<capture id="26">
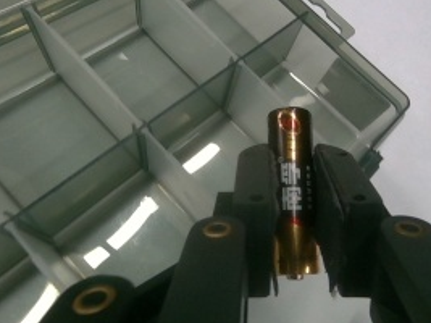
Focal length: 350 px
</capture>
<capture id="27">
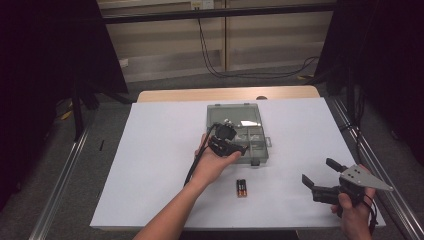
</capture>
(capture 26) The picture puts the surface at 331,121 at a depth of 186 mm.
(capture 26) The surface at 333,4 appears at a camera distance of 219 mm.
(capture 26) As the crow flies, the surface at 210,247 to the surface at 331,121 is 142 mm.
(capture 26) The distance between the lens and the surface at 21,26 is 138 mm.
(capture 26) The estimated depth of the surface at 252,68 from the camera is 163 mm.
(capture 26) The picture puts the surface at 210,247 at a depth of 65 mm.
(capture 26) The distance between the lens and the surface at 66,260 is 144 mm.
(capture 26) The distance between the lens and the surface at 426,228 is 65 mm.
